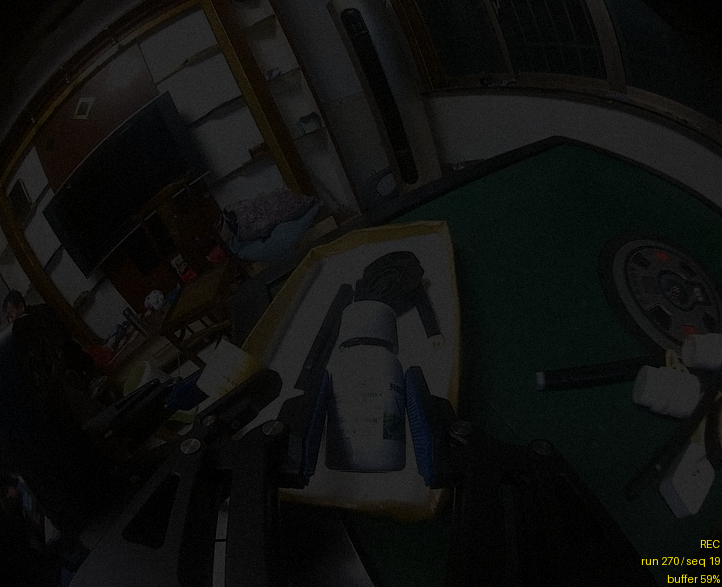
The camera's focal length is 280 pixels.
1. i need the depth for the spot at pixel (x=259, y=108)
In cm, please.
Around 126.6 cm.
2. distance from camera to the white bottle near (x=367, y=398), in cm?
Looks like 10.1 cm.
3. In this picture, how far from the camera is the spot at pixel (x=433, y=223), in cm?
Close to 28.3 cm.
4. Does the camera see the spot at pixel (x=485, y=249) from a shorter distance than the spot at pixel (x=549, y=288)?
no
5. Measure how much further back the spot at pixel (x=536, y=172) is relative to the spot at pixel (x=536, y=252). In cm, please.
About 12.3 cm.
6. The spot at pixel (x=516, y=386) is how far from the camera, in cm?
Depth: 17.1 cm.
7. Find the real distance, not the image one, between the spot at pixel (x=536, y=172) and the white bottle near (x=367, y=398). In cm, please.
About 48.5 cm, straight-line.
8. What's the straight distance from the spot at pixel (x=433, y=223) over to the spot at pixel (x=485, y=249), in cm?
About 6.3 cm, straight-line.
